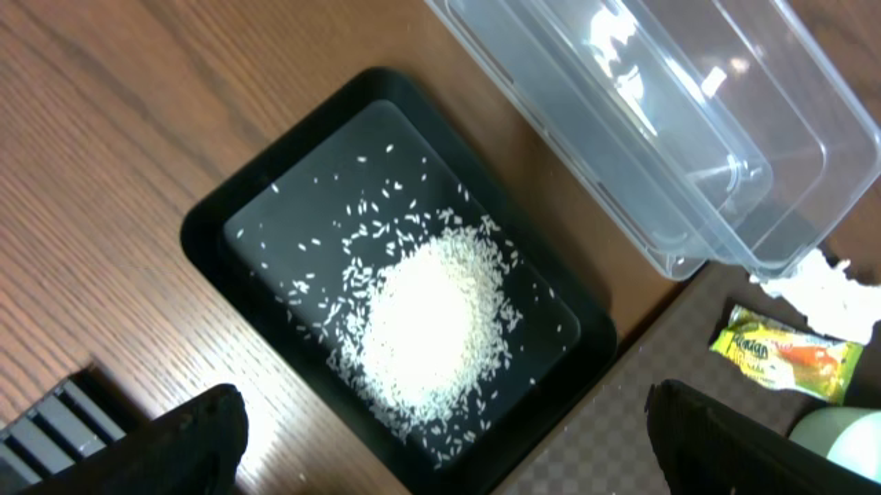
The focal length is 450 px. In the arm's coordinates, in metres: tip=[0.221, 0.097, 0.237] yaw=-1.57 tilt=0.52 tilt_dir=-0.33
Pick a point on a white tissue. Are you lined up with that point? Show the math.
White tissue: at (840, 303)
Spot straight below the gripper: (382, 303)
Error right in the image ≈ 0.392 m
Error up in the image ≈ -0.001 m
Image right, in the arm's axes = (cos(yaw), sin(yaw)) = (cos(-1.57), sin(-1.57)) = (0.001, -1.000)
Image up, in the arm's axes = (-sin(yaw), cos(yaw)) = (1.000, 0.001)
Move = error right × image right + error up × image up = 0.392 × (0.001, -1.000) + (-0.001) × (1.000, 0.001) = (-0.001, -0.392) m
Target = tip + move = (0.221, 0.097) + (-0.001, -0.392) = (0.220, -0.295) m
Length of the move = √((-0.001)² + (-0.392)²) = 0.392 m
Lined up (within 0.02 m)? 0.392 ≥ 0.02, so no
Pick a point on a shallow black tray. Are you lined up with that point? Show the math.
Shallow black tray: at (280, 201)
Spot straight below the gripper: (382, 303)
Error right in the image ≈ -0.075 m
Error up in the image ≈ 0.075 m
Image right, in the arm's axes = (cos(yaw), sin(yaw)) = (cos(-1.57), sin(-1.57)) = (0.001, -1.000)
Image up, in the arm's axes = (-sin(yaw), cos(yaw)) = (1.000, 0.001)
Move = error right × image right + error up × image up = -0.075 × (0.001, -1.000) + 0.075 × (1.000, 0.001) = (0.075, 0.075) m
Target = tip + move = (0.221, 0.097) + (0.075, 0.075) = (0.296, 0.172) m
Length of the move = √(0.075² + 0.075²) = 0.106 m
Lined up (within 0.02 m)? 0.106 ≥ 0.02, so no
